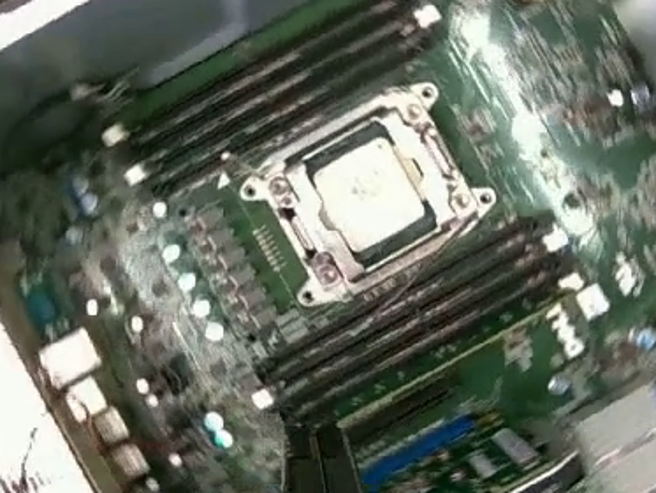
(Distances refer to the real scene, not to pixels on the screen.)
**Calculate the distance from the point at (407, 143) to the point at (336, 134). Round it. Write numbers in words.**
three centimetres

**What's the straight distance from the point at (373, 414) over to the point at (458, 344)? Round it. Write numbers in words.**
five centimetres

**Looking at this photo, what's the depth of the point at (407, 143)? Round it. Write numbers in words.**
thirty-two centimetres

